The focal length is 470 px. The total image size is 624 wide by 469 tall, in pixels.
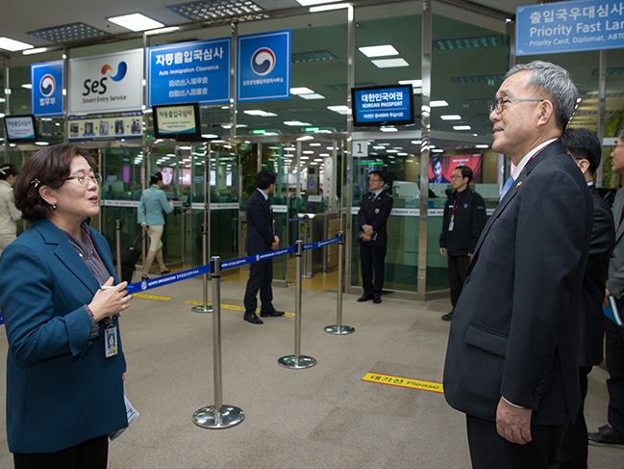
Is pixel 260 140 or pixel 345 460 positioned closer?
pixel 345 460

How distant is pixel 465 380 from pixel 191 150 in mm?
7971

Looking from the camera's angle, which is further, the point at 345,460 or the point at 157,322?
the point at 157,322

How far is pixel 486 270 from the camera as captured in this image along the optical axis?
54.1 inches

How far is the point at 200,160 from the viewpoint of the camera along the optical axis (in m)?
8.66

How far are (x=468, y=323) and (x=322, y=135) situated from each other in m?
6.47

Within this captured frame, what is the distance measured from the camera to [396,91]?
6.63m

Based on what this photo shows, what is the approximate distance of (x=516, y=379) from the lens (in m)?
1.27

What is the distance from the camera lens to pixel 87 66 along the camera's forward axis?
919 centimetres

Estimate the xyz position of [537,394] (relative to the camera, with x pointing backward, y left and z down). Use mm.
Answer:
(-1294, -625, 441)

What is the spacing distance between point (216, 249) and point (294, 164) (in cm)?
230

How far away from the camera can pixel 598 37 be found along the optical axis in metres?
5.00

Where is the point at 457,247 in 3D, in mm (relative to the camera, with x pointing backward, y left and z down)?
(-5774, -1788, 165)

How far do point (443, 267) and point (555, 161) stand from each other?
239 inches

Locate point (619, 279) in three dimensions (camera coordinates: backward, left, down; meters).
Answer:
(-2.65, -1.75, 0.26)

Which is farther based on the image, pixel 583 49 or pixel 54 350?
pixel 583 49

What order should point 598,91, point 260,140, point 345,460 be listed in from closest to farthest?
point 345,460 < point 598,91 < point 260,140

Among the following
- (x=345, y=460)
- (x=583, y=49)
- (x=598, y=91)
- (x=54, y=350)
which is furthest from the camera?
(x=598, y=91)

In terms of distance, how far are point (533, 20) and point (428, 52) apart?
5.75 feet

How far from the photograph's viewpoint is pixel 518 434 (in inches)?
52.0

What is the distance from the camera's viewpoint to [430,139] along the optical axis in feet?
22.5

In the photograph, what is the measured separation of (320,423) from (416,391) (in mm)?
940

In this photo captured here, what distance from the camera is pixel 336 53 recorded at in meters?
7.53
